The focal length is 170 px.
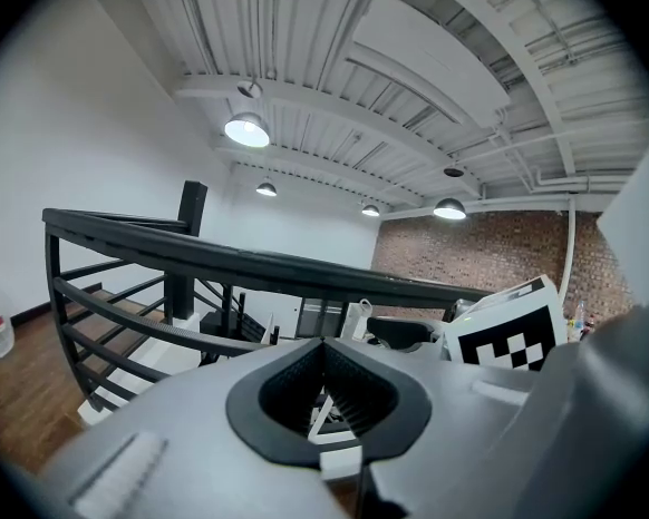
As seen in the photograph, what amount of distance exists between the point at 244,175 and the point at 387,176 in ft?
14.254

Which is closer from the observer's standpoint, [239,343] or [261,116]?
[239,343]

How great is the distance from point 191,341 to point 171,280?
1.108 m

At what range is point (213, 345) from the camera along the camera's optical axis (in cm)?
31.6

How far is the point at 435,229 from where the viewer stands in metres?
3.964

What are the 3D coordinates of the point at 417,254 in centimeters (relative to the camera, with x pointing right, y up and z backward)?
(264.4, 14.2, -445.8)

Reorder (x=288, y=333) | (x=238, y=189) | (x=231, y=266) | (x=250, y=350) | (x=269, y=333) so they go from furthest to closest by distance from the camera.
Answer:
(x=288, y=333)
(x=238, y=189)
(x=269, y=333)
(x=250, y=350)
(x=231, y=266)

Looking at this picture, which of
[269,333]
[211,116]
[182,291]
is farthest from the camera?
[269,333]

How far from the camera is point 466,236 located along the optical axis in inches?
120.95

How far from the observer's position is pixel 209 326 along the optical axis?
90.61 inches

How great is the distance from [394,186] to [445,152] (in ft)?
5.613

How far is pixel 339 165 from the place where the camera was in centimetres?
384.5

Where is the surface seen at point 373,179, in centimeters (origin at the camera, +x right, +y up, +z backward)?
(128.7, 210.5, -412.8)

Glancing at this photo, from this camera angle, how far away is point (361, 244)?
6345mm

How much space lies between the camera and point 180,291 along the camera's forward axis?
116.6 cm

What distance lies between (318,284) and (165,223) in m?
1.218

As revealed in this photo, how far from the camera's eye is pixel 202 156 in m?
2.707

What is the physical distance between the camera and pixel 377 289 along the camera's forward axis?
370mm

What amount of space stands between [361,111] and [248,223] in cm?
448.6

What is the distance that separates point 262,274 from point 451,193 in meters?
5.108

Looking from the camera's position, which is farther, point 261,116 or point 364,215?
point 364,215

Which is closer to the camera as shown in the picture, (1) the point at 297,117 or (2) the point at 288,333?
(1) the point at 297,117

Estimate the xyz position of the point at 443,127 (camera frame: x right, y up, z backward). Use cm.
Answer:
(172.7, 190.2, -176.6)
